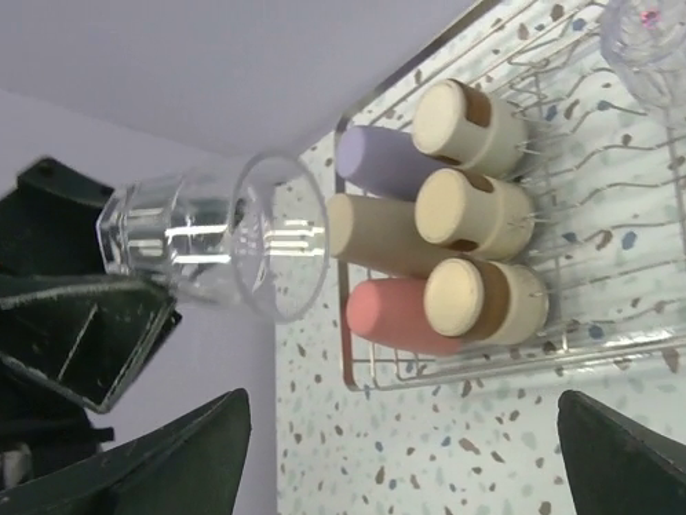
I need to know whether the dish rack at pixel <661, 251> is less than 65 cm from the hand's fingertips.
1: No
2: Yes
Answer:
2
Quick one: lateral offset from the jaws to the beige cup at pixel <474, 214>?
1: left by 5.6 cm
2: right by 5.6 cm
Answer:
2
